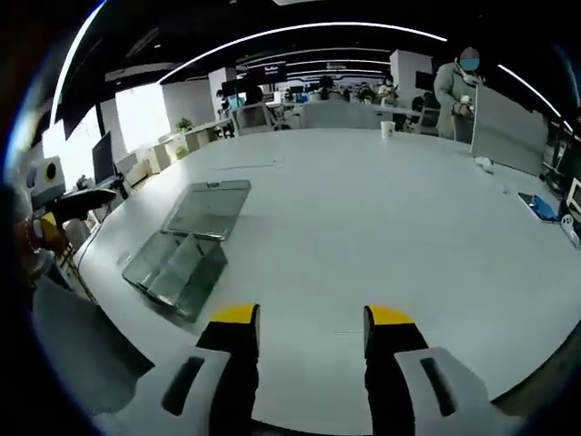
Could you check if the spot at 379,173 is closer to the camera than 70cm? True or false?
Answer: True
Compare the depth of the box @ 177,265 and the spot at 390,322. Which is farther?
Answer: The box @ 177,265
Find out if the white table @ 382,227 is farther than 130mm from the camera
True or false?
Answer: True
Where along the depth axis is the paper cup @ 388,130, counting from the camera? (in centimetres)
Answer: 75.8cm
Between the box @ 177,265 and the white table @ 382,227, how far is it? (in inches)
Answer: 12.2in
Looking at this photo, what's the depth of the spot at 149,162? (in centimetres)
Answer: 331.9cm
